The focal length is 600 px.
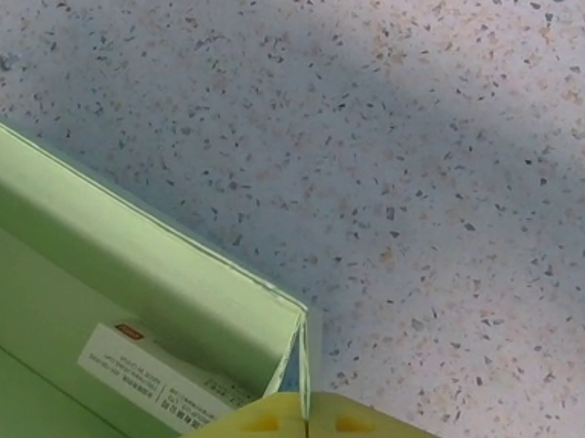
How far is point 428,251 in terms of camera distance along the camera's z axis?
0.212 metres

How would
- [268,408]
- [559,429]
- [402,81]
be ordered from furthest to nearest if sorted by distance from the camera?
[402,81]
[559,429]
[268,408]

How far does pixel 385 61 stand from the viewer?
8.93 inches

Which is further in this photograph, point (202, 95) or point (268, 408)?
point (202, 95)

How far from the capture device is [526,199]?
21.2cm

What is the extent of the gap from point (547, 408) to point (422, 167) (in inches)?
3.63

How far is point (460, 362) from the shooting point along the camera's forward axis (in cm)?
20.4

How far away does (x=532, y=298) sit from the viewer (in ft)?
0.674

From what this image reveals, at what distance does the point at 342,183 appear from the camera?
0.722ft

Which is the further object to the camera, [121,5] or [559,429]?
[121,5]

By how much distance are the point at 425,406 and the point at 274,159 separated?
10.3 cm

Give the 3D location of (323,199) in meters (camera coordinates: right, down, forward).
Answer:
(0.011, -0.007, 0.220)

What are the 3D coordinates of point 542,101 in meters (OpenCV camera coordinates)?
(0.092, -0.043, 0.217)

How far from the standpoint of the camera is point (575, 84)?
21.7cm

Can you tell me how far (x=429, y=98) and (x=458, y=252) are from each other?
59 millimetres

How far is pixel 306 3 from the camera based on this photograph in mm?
235

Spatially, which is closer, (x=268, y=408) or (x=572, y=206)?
(x=268, y=408)

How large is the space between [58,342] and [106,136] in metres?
0.080

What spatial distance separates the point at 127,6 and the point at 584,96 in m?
0.182

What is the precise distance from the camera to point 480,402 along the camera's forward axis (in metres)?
0.201

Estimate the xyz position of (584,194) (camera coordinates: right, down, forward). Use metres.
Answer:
(0.103, -0.009, 0.210)

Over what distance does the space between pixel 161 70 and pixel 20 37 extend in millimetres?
64

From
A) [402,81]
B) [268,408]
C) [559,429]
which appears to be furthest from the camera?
[402,81]
